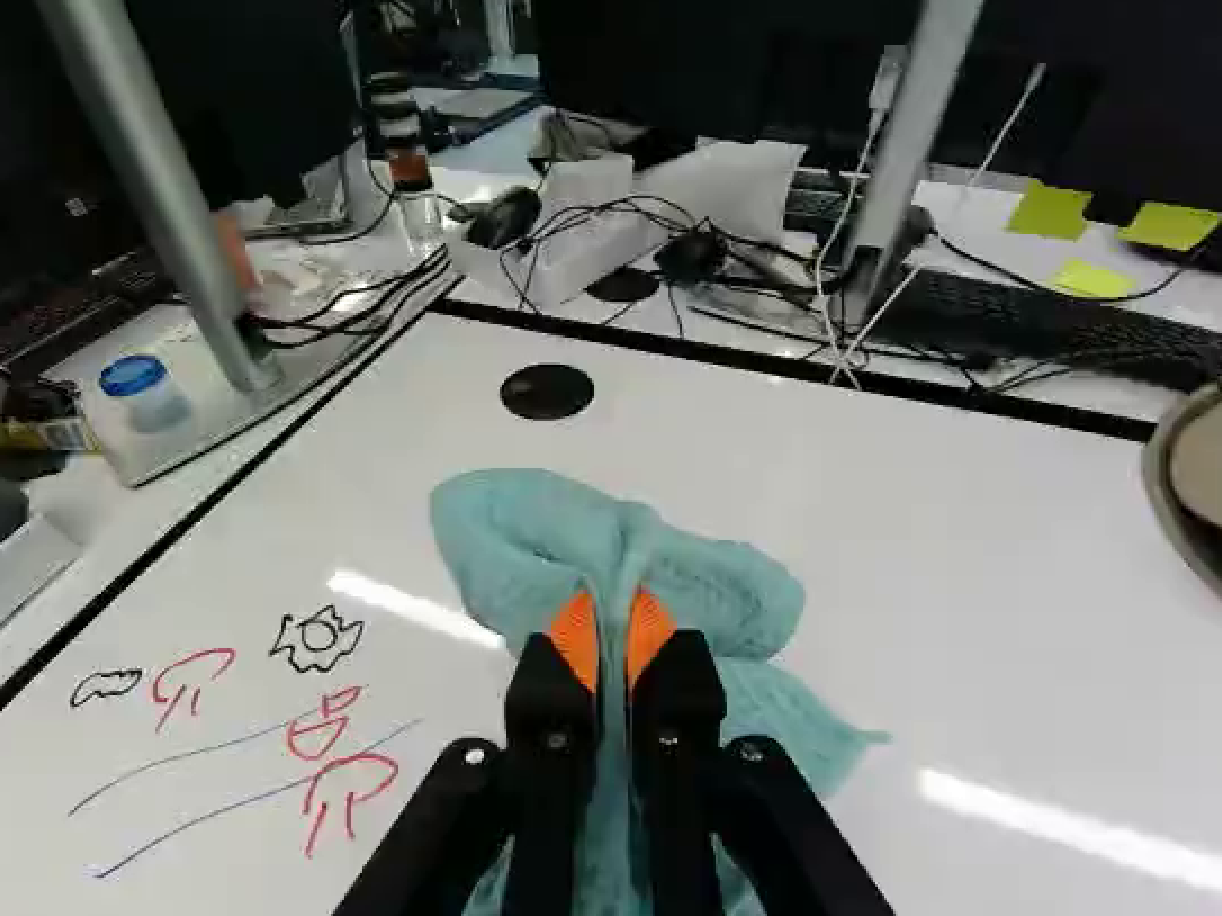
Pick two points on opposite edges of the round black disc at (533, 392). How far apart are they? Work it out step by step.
Physical size ≈ 8.8 cm
Edge pixels: (500, 392), (592, 392)
Size in the image = 592 - 500 = 92 px
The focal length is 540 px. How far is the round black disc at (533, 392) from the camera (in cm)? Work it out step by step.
Depth = focal length · physical size / size in the image = 540 · 8.8 / 92 = 51.7 cm
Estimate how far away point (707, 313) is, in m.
0.596
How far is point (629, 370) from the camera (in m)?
0.534
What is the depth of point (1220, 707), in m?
0.306
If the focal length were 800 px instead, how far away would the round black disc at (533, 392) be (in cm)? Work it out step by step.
Depth = focal length · physical size / size in the image = 800 · 8.8 / 92 = 76.5 cm
